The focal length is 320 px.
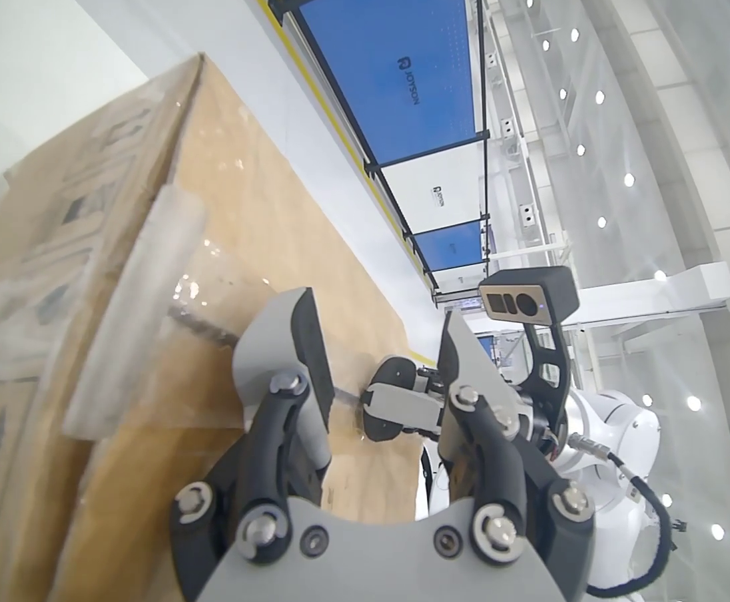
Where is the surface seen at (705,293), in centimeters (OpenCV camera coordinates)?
(576.7, -15.0, 475.7)

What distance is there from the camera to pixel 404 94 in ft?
7.744

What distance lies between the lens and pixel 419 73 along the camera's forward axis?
7.262 feet

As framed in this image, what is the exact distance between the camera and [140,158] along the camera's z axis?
109 mm

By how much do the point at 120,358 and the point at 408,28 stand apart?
252.9 centimetres

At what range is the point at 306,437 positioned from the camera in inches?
3.56

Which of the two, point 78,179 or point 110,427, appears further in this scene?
point 78,179

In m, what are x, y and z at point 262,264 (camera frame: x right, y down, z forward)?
(-0.046, -0.017, 0.146)

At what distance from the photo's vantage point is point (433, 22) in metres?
1.905

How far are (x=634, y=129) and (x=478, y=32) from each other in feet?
22.460

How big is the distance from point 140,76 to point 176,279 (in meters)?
0.306

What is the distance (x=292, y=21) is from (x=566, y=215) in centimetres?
737.9

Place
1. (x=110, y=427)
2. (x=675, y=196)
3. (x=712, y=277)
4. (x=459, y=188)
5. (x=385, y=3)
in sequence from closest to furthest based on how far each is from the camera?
(x=110, y=427)
(x=385, y=3)
(x=459, y=188)
(x=712, y=277)
(x=675, y=196)

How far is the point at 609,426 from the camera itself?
241mm

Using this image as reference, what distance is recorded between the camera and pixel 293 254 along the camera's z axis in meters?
0.174

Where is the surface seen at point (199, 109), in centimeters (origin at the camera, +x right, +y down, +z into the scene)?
(-6.3, -7.3, 12.4)

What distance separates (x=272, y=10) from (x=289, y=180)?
7.397 feet

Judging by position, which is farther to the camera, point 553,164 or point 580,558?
point 553,164

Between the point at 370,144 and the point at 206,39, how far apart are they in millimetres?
1720

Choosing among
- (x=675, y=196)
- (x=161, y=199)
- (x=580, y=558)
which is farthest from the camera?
(x=675, y=196)

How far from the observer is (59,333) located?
81 millimetres

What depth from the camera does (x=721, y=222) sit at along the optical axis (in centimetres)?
491.5

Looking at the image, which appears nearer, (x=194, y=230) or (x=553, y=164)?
(x=194, y=230)
